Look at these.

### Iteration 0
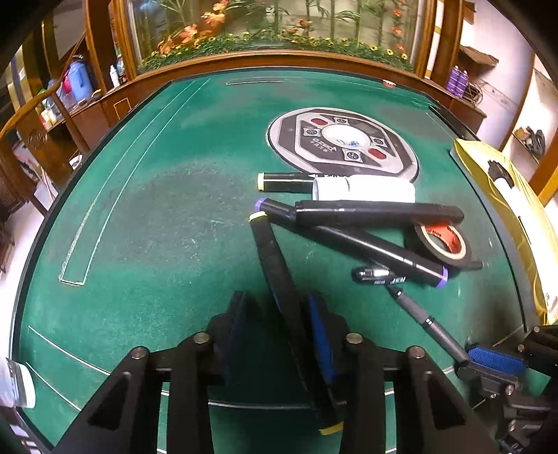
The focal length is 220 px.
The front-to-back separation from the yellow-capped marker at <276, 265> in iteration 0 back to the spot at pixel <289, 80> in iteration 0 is 25.3 cm.
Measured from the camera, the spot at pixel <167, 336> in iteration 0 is 11.5 cm away.

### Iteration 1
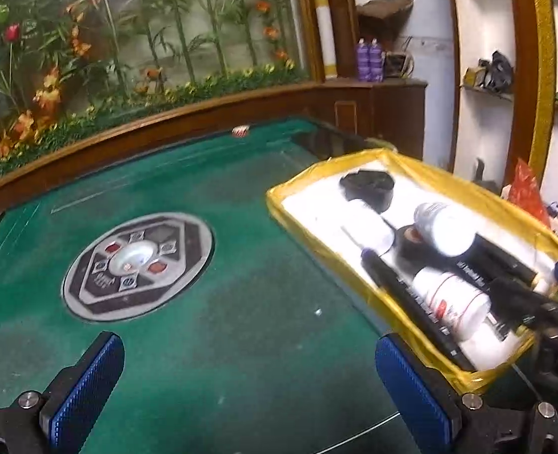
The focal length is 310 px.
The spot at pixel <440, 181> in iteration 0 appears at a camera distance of 19.9 cm.
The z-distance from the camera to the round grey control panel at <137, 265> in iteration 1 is 31.6 cm.
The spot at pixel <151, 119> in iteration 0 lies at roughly 29.7 cm from the camera.
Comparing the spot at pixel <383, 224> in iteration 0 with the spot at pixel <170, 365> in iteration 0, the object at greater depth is the spot at pixel <383, 224> in iteration 0.
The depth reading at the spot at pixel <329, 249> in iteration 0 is 14.8 cm.
